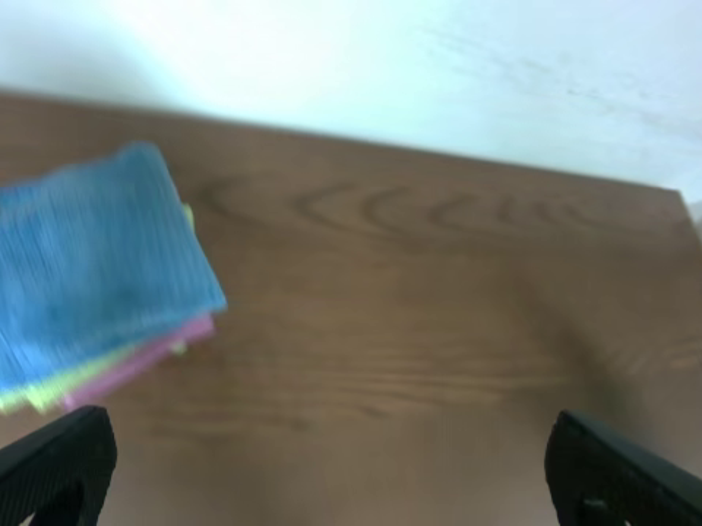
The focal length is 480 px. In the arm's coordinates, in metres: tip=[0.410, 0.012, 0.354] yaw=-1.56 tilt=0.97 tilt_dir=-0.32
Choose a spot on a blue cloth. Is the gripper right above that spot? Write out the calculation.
Blue cloth: at (76, 275)
Where the gripper would land: (133, 469)
Gap right in the image ≈ -0.067 m
Gap up in the image ≈ 0.116 m
Image right, in the arm's axes = (cos(yaw), sin(yaw)) = (cos(-1.56), sin(-1.56)) = (0.011, -1.000)
Image up, in the arm's axes = (-sin(yaw), cos(yaw)) = (1.000, 0.011)
Move = gap right × image right + gap up × image up = -0.067 × (0.011, -1.000) + 0.116 × (1.000, 0.011) = (0.115, 0.068) m
New position = tip + move = (0.410, 0.012) + (0.115, 0.068) = (0.525, 0.080) m
Distance to move = √(0.115² + 0.068²) = 0.134 m
Lined up (within 0.02 m)? 0.134 ≥ 0.02, so no
